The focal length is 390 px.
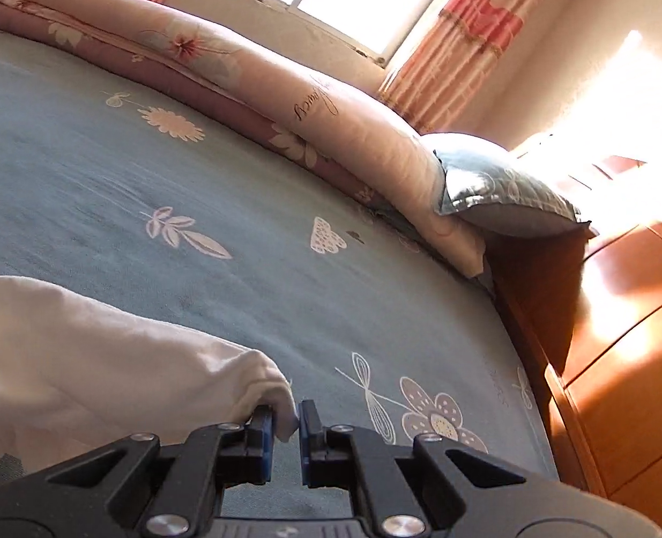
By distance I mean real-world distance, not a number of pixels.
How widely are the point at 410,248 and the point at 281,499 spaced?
0.741 meters

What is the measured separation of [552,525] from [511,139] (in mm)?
2118

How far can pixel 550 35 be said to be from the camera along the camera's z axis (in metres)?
1.948

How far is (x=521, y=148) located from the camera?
1527 millimetres

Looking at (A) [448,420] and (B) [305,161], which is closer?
(A) [448,420]

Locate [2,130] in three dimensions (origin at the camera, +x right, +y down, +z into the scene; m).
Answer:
(-0.451, -0.219, 0.400)

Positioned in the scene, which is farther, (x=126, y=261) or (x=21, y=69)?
(x=21, y=69)

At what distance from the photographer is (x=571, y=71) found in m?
1.582

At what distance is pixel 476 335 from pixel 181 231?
1.931ft

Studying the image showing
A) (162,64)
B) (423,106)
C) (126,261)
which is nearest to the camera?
(126,261)

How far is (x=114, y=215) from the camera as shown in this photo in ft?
1.346

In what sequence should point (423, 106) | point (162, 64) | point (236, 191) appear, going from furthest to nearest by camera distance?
point (423, 106)
point (162, 64)
point (236, 191)

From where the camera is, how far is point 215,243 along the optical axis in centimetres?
48.1

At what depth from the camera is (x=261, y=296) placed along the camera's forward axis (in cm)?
45.3

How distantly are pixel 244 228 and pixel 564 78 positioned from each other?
76.27 inches

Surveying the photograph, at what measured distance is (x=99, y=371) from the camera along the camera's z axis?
118mm

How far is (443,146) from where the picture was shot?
3.843ft

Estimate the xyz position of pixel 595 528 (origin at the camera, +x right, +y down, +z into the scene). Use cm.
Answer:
(4.8, 4.2, 4.7)

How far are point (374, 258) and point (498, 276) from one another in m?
0.504

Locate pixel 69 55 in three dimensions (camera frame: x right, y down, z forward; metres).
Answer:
(-0.655, -0.594, 0.776)

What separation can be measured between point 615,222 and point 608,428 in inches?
21.68

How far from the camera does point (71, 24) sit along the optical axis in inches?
30.32

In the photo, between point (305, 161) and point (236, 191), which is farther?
point (305, 161)
